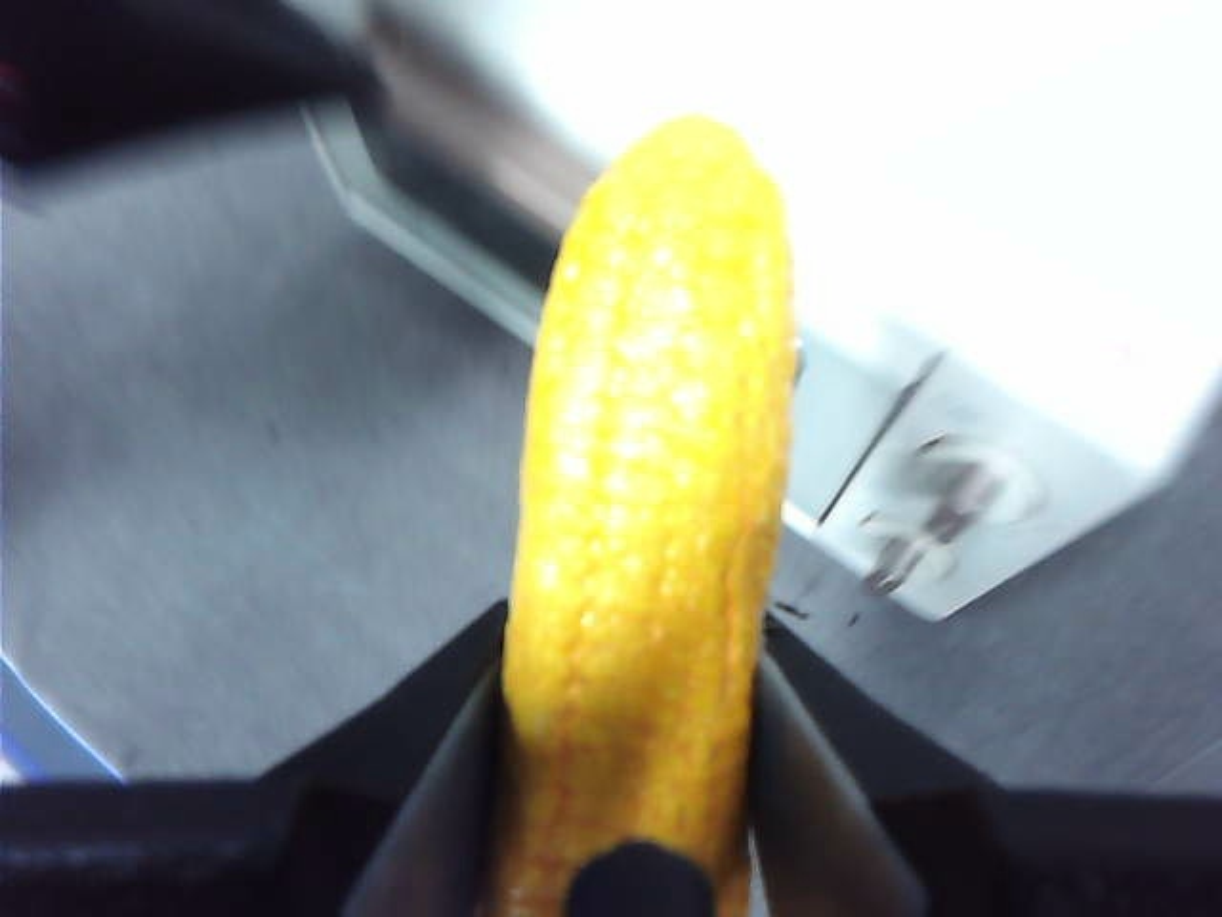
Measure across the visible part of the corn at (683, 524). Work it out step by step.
Actual span ≈ 3.0 cm
Edge pixels: (520, 509), (778, 533)
Span in the image = sqrt((778 - 520)^2 + (533 - 509)^2) = 259 px
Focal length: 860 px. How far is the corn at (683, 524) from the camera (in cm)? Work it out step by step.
Distance = focal length * actual span / span in the image = 860 * 3.0 / 259 = 10.0 cm
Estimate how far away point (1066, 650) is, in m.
0.401
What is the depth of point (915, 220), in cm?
24.4
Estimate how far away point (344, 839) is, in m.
0.065
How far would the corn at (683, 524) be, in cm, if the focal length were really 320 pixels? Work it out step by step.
Distance = focal length * actual span / span in the image = 320 * 3.0 / 259 = 3.7 cm
